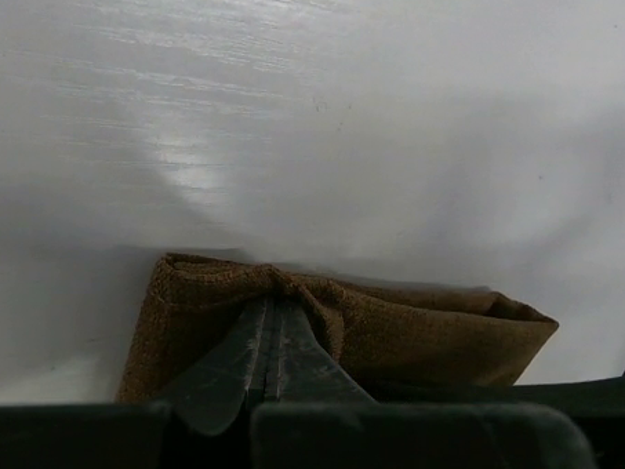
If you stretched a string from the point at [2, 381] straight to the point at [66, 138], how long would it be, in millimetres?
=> I'd say 60 millimetres.
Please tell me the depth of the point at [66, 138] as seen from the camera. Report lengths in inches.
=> Its depth is about 4.1 inches.
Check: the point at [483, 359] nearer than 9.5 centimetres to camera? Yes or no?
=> No
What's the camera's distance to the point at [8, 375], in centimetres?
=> The camera is 12.2 centimetres from the point at [8, 375].
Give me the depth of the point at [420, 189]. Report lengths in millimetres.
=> About 170 millimetres.
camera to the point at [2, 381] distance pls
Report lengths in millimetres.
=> It's 121 millimetres away.
